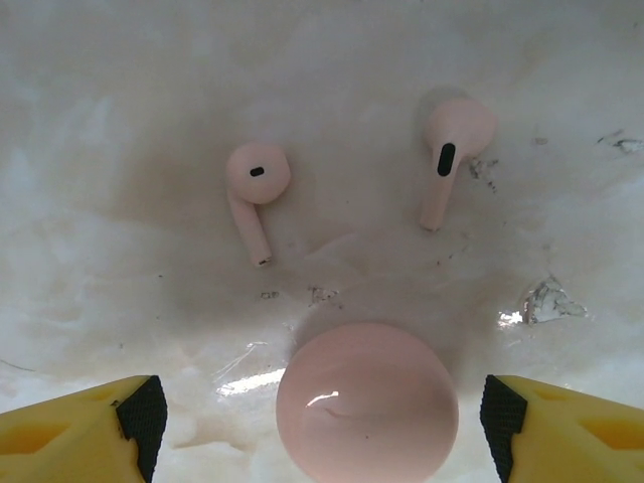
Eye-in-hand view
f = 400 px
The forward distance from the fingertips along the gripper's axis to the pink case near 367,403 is 0.6 cm.
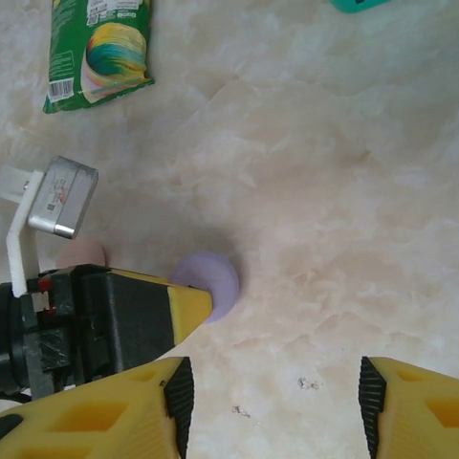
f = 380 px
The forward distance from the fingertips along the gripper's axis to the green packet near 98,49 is 30.9 cm.
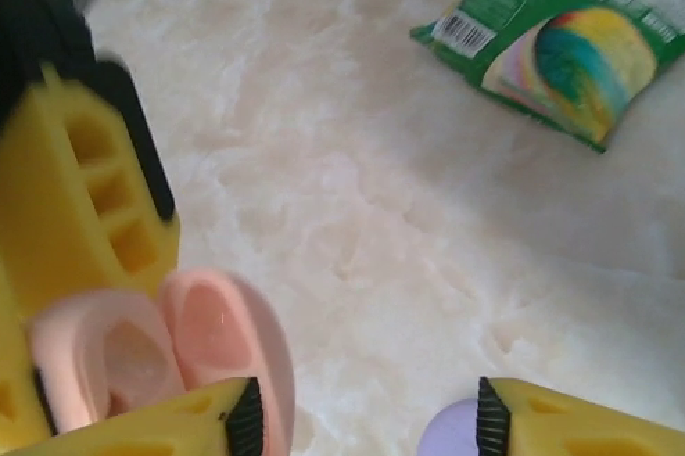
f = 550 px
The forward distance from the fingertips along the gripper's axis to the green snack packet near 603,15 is 20.7 cm.
